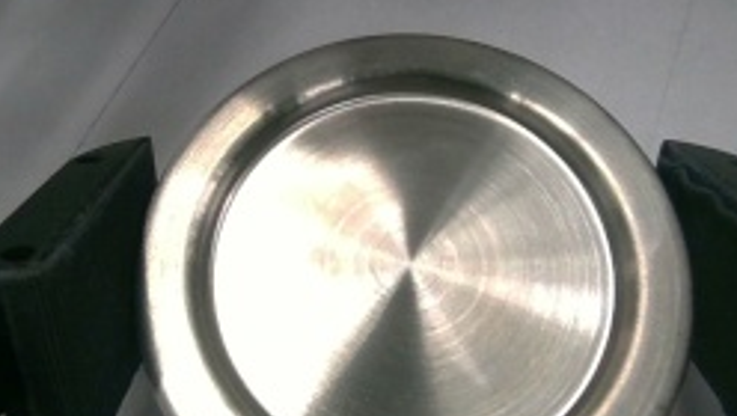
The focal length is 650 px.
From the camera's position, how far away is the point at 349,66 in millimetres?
88

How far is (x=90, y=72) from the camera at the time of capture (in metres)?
0.116

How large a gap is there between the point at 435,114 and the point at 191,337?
0.043 meters

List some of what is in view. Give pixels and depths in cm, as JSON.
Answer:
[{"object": "round brushed-steel lid", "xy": [408, 277], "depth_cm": 7.6}]

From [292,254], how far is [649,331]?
1.66 inches

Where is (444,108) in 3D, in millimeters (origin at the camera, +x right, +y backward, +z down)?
(10, -88, -13)

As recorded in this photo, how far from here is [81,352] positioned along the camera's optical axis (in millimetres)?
69

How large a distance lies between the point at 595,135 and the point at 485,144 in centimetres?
1.3

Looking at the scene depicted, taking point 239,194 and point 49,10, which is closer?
point 239,194

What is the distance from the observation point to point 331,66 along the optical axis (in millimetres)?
88

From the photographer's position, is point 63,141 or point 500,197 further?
point 63,141

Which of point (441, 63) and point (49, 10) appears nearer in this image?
point (441, 63)

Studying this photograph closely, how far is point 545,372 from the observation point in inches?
2.98

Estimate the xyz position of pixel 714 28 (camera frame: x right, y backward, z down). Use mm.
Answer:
(64, -121, -33)

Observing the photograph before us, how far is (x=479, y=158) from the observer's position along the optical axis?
0.083 m

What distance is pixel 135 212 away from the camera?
8.1 cm

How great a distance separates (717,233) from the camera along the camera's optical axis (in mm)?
79

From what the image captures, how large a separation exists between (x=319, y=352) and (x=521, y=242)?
0.095 ft
